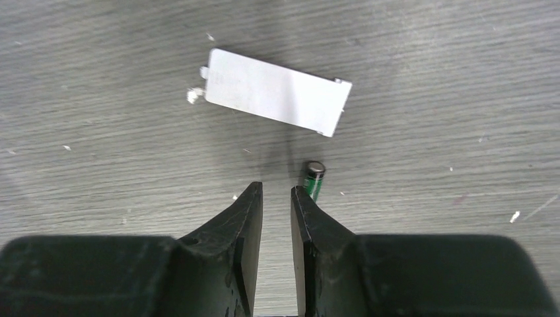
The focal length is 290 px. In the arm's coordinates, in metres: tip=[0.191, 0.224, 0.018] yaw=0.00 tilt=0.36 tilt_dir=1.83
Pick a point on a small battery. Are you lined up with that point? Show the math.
Small battery: at (315, 170)
Spot straight below the gripper: (277, 181)
Offset right in the image ≈ 0.020 m
Offset up in the image ≈ 0.010 m
Image right, in the arm's axes = (cos(yaw), sin(yaw)) = (cos(0.00), sin(0.00)) = (1.000, 0.000)
Image up, in the arm's axes = (-sin(yaw), cos(yaw)) = (0.000, 1.000)
Move = offset right · image right + offset up · image up = 0.020 · (1.000, 0.000) + 0.010 · (0.000, 1.000) = (0.020, 0.010) m
Goal = tip + move = (0.191, 0.224) + (0.020, 0.010) = (0.211, 0.234) m
Length of the move = √(0.020² + 0.010²) = 0.022 m
Lined up (within 0.02 m)? 0.022 ≥ 0.02, so no
